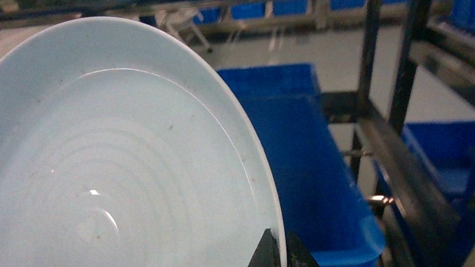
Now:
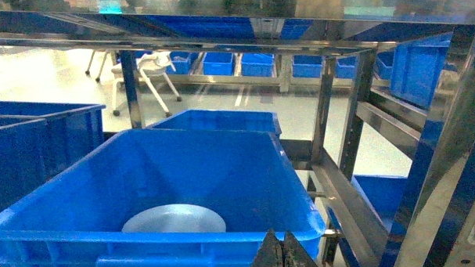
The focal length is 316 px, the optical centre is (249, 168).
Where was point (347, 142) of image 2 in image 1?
[397, 89]
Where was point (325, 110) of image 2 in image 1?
[371, 55]
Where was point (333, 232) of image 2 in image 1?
[382, 197]
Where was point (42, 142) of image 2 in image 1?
hidden
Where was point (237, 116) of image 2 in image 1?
[271, 72]
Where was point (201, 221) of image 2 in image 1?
hidden
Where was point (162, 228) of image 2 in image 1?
hidden
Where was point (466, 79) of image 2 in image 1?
out of view
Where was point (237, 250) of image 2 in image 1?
out of view
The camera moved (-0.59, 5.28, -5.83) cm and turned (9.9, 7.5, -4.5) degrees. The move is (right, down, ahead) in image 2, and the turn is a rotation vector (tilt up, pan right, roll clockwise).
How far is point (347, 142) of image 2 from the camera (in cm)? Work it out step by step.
Same point in image 1: (397, 89)
Lens distortion: small
Corrected for the turn = (397, 89) rotated by (-9.9, -7.5, 4.5) degrees = (350, 157)
Parallax in y = 157 − 142 = 15 px
Pixels from centre = 157 − 168 = -11 px
Depth = (focal length × move down − pixels from centre × move ahead) ÷ parallax = (316 × 5.28 − (-11) × (-5.83)) ÷ 15 = (1668.48 − 64.13) ÷ 15 = 1604.35 ÷ 15 = 107.0 cm
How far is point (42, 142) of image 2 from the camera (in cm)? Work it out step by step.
Same point in image 1: hidden, so can't triangulate
Estimated depth ≈ 82.5 cm
